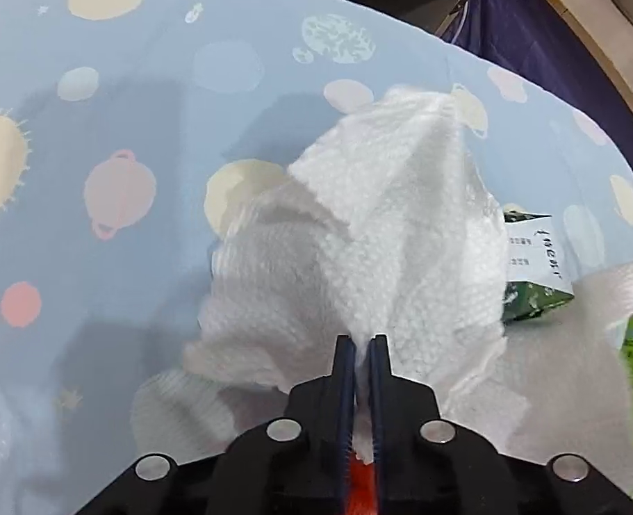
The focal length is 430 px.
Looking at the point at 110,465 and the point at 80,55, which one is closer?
the point at 110,465

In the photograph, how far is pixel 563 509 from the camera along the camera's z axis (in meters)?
0.052

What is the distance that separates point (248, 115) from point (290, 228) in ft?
0.317

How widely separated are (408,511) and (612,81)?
511mm

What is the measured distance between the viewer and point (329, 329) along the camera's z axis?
130 millimetres

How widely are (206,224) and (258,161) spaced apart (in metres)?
0.042

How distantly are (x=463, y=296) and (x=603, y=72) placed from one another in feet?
1.582

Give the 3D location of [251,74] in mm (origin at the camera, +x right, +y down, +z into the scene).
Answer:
(-38, -101, 222)

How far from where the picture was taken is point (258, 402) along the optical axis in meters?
0.163

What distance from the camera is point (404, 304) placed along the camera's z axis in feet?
0.437

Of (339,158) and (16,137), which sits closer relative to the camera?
(339,158)

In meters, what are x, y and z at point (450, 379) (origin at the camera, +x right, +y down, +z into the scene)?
(0.043, 0.040, 0.131)

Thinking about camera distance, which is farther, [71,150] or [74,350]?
[71,150]

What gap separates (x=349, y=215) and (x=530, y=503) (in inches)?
3.97

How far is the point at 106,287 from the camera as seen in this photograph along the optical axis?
0.528 ft

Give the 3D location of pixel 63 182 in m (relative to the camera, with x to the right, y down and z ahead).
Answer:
(-0.116, -0.032, 0.169)

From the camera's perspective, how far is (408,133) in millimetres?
151

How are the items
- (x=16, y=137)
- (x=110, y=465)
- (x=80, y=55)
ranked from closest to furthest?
(x=110, y=465), (x=16, y=137), (x=80, y=55)

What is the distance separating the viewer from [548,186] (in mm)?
265

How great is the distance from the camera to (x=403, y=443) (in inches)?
3.07

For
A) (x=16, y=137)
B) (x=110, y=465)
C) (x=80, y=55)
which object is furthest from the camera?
(x=80, y=55)

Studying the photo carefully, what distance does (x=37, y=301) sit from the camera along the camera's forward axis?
148 millimetres

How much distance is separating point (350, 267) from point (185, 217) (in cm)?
8.6
